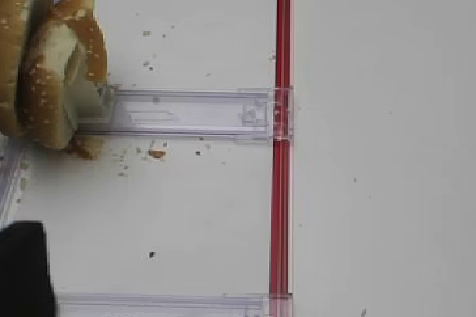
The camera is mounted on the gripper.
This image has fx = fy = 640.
The way the bun at <21, 7> must go, vertically in the frame, to land at the red strip at <280, 214> is down.
If the red strip at <280, 214> were picked up and set down at the bun at <21, 7>, it would have traveled across the image to the left.
